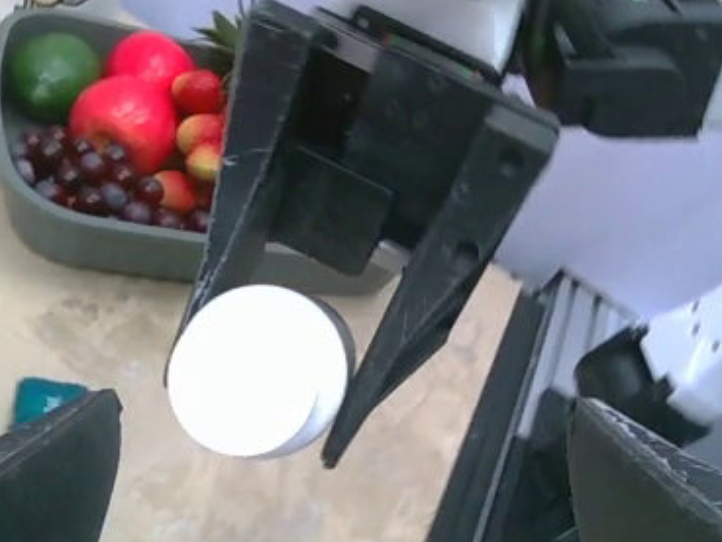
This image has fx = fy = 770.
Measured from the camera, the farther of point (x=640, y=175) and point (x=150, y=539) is point (x=640, y=175).
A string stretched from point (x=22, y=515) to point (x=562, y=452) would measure 54 centimetres.
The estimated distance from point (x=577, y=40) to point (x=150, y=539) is 34 centimetres.
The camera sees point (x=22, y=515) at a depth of 11 centimetres.
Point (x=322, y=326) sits 22 centimetres from the camera.
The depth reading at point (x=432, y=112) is 24 centimetres.
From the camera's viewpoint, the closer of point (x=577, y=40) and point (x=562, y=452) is point (x=577, y=40).
